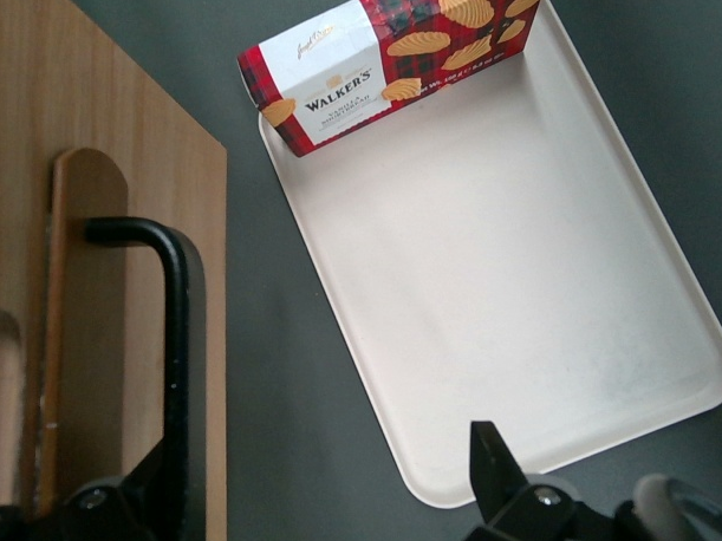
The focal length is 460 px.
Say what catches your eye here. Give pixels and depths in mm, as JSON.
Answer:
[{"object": "black handle", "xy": [171, 344], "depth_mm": 123}, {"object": "tray", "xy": [532, 285], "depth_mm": 369}]

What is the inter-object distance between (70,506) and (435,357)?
0.30m

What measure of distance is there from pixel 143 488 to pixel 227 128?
36.6cm

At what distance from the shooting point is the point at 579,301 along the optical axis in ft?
1.19

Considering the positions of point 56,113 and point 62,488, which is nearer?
point 62,488

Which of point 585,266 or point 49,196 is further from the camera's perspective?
point 585,266

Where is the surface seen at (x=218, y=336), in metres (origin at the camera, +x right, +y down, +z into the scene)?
(-0.072, 0.033, 0.229)

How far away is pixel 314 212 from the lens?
396mm

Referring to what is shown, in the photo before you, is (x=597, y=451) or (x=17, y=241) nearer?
(x=17, y=241)

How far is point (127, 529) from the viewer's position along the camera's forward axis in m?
0.08

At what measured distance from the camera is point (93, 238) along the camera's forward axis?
0.463ft

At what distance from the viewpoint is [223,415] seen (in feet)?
0.73

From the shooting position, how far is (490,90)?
38.5 centimetres

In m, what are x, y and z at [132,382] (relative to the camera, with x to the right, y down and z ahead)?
(-0.080, 0.039, 0.158)

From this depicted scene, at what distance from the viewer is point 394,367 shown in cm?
37.7

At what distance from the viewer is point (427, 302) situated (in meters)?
0.38

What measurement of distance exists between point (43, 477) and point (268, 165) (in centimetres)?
32.5

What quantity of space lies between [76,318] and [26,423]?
0.03 m
